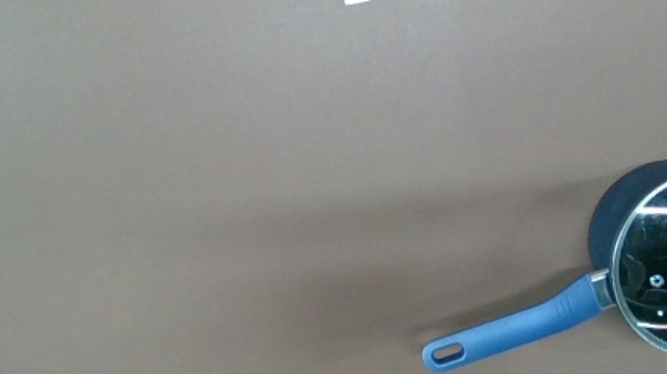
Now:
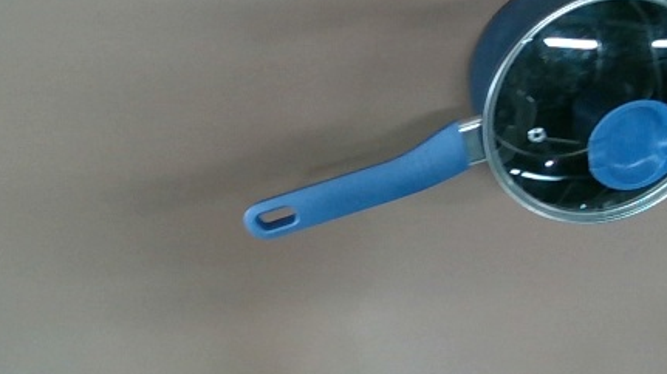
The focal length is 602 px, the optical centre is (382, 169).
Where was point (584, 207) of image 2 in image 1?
out of view
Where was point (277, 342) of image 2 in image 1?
out of view
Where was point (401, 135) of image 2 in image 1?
[535, 291]
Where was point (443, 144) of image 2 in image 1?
[579, 291]
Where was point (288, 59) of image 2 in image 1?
[445, 230]
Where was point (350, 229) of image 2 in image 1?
out of view
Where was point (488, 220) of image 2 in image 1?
[614, 367]
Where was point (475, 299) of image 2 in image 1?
out of view
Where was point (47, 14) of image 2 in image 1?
[269, 201]
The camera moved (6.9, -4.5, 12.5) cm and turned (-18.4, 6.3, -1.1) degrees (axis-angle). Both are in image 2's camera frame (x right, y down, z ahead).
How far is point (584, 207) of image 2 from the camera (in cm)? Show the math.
In image 1: out of view, so can't triangulate
Depth by eye ≈ 44.5 cm
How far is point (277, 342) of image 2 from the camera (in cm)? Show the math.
In image 1: out of view, so can't triangulate
Depth by eye ≈ 58.9 cm
